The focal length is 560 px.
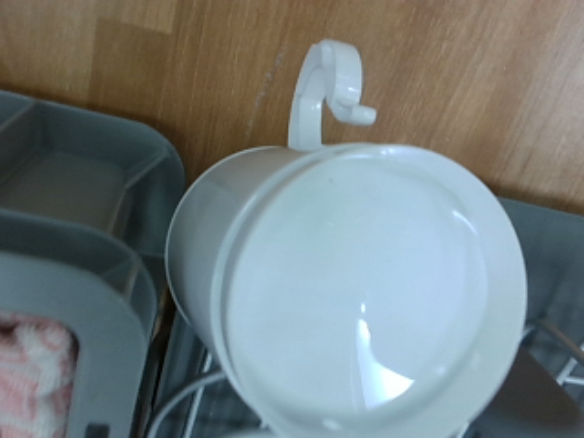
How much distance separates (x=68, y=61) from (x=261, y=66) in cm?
7.4

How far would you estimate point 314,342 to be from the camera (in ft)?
0.386

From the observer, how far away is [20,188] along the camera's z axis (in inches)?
7.08

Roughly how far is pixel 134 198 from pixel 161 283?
3.9 centimetres

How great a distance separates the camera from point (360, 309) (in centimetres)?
12.0

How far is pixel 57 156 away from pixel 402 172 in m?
0.150

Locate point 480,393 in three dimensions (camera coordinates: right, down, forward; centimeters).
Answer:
(3.8, 3.7, 12.0)

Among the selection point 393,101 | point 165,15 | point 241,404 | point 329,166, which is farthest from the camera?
point 241,404

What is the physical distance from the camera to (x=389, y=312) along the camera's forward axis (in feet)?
0.400

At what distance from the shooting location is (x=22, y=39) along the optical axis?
0.210 meters

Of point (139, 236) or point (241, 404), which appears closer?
point (139, 236)

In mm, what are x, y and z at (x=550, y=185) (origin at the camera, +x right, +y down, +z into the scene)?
(115, -15, 260)

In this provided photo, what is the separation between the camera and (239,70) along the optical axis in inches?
8.79

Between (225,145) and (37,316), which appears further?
(225,145)

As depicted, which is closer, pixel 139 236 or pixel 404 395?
pixel 404 395

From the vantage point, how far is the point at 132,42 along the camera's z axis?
0.704ft

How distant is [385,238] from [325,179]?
1.9 cm

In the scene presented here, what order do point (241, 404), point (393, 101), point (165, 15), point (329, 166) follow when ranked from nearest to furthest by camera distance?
1. point (329, 166)
2. point (165, 15)
3. point (393, 101)
4. point (241, 404)

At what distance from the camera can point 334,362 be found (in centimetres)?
12.0

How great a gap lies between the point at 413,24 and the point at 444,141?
5.2 cm

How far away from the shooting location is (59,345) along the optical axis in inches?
5.15

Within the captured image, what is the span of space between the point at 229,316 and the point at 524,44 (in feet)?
0.604

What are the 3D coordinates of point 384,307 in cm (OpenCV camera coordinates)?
(1.8, 2.0, 12.2)
